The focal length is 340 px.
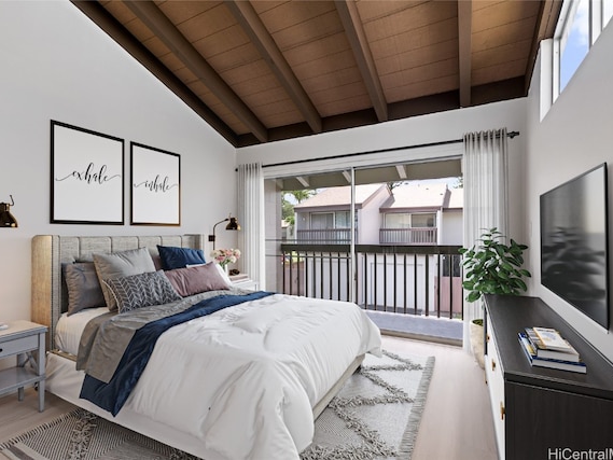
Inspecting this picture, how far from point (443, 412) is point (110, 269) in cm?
274

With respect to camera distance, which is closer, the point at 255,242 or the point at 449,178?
the point at 449,178

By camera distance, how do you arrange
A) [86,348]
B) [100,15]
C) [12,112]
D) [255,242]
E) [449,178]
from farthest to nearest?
[255,242]
[449,178]
[100,15]
[12,112]
[86,348]

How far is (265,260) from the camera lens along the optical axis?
16.5 feet

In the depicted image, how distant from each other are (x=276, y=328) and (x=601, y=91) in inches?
79.3

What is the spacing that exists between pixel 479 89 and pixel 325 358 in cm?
318

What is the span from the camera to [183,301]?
272 cm

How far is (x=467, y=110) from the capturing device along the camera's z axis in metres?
3.67

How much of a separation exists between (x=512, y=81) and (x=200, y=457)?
161 inches

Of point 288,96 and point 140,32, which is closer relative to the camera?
point 140,32

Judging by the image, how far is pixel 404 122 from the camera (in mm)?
3983

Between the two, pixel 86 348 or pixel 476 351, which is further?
pixel 476 351

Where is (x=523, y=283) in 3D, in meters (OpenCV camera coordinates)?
(1.89, 0.47, 3.04)

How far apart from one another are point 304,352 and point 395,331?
2532 millimetres

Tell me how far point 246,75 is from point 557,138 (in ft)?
9.91

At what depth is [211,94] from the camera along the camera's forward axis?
4.19 metres

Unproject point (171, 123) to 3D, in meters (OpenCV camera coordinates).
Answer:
(-1.64, -1.29, 4.02)

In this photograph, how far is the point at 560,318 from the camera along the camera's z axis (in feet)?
7.08

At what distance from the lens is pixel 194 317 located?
228 centimetres

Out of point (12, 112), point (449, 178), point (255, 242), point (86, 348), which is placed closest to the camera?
point (86, 348)

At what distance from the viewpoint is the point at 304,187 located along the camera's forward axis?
193 inches

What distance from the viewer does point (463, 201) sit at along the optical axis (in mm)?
3645

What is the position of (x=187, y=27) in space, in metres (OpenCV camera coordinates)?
(-1.17, -1.99, 3.26)
